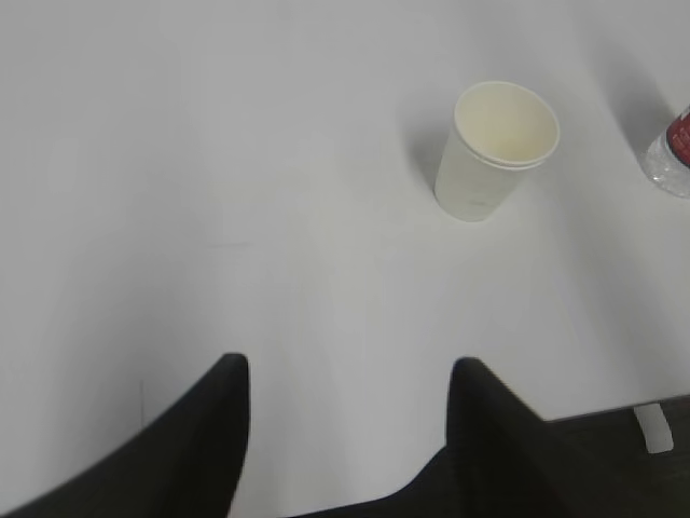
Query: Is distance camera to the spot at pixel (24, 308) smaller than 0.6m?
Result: Yes
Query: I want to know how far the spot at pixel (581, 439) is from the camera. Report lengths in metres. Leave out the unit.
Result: 0.329
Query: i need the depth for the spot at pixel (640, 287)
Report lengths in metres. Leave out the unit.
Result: 0.384
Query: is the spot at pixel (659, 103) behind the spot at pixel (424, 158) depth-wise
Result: Yes
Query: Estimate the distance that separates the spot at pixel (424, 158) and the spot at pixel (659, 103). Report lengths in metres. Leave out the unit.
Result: 0.240
